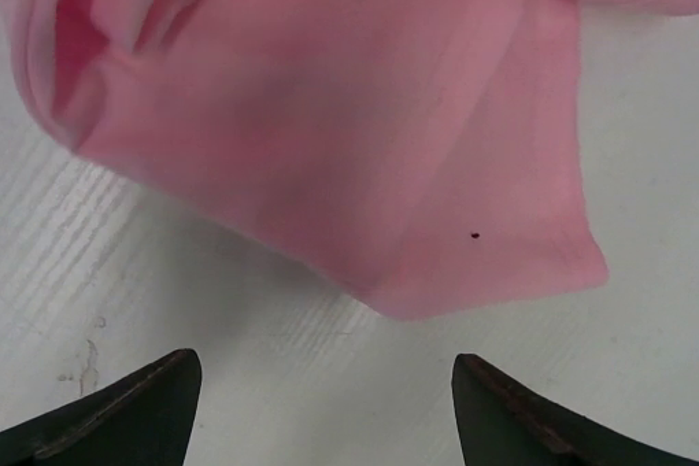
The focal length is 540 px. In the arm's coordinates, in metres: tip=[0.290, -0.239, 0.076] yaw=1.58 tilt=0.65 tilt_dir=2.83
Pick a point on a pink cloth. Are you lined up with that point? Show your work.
Pink cloth: at (370, 118)
Where the gripper would land, going straight down: (295, 307)
Error right in the picture: about 0.026 m
Error up in the picture: about 0.069 m
Picture right, in the arm's axes = (cos(yaw), sin(yaw)) = (cos(1.58), sin(1.58)) = (-0.009, 1.000)
Picture up, in the arm's axes = (-sin(yaw), cos(yaw)) = (-1.000, -0.009)
Move = error right * picture right + error up * picture up = 0.026 * (-0.009, 1.000) + 0.069 * (-1.000, -0.009) = (-0.069, 0.025) m
Target = tip + move = (0.290, -0.239) + (-0.069, 0.025) = (0.221, -0.214) m
Distance to move = sqrt((-0.069)^2 + 0.025^2) = 0.073 m
Lined up (within 0.02 m)? 0.073 >= 0.02, so no
